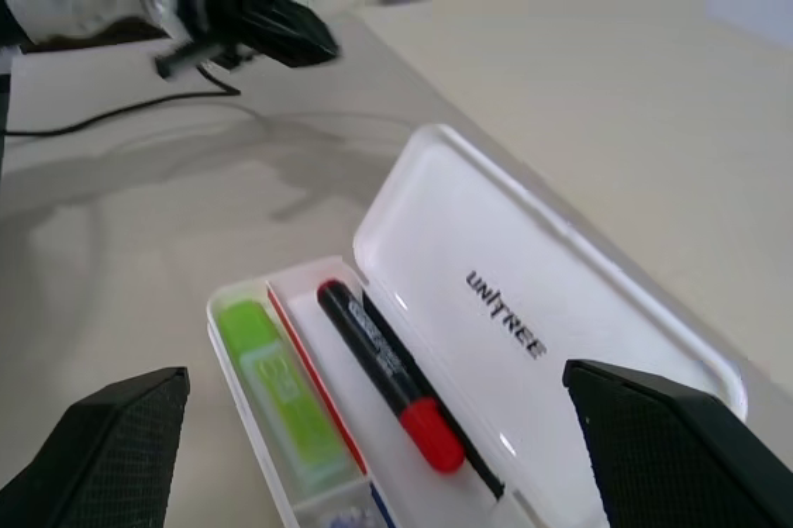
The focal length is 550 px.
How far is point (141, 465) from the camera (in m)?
0.078
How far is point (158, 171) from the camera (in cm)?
43.2
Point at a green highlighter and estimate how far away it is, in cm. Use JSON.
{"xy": [316, 451], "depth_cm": 25.5}
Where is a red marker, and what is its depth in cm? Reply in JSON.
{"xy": [416, 409], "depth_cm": 26.4}
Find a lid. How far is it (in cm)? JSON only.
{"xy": [497, 294], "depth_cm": 25.0}
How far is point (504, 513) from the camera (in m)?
0.230
